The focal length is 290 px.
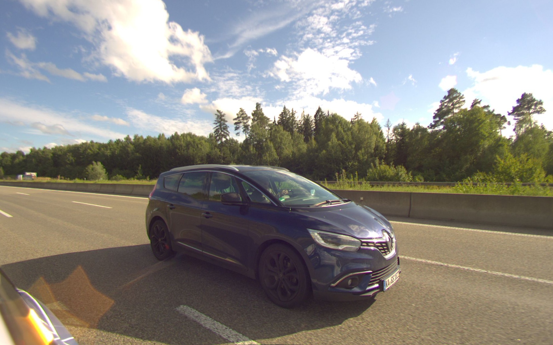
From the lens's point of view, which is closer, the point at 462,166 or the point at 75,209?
the point at 75,209

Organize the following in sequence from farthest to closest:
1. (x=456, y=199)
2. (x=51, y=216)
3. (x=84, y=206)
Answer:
(x=84, y=206) → (x=51, y=216) → (x=456, y=199)

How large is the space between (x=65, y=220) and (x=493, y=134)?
199 ft

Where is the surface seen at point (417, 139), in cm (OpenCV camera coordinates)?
(2756, -589, 5436)

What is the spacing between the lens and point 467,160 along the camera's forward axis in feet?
155

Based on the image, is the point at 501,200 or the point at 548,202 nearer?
the point at 548,202

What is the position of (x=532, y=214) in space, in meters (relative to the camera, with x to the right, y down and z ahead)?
(6.86, 1.10, 7.58)

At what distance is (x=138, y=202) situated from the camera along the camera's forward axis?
52.8 ft

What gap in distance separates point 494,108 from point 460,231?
59.3m

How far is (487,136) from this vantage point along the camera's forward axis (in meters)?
49.8

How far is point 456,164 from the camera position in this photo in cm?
4703

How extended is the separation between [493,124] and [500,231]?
55236 mm

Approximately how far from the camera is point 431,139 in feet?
175

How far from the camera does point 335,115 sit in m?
68.3

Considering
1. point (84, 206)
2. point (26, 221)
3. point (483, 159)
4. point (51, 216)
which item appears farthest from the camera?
point (483, 159)

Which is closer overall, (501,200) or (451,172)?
(501,200)

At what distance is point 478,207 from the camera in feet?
27.4

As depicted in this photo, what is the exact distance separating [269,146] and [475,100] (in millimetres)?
50436

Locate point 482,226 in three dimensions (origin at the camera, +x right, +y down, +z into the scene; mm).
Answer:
(5564, 1420, 7614)

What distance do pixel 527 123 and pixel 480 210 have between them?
186 feet

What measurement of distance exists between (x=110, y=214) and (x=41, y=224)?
2525mm

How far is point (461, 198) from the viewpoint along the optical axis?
8664mm

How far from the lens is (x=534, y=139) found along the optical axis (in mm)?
48629
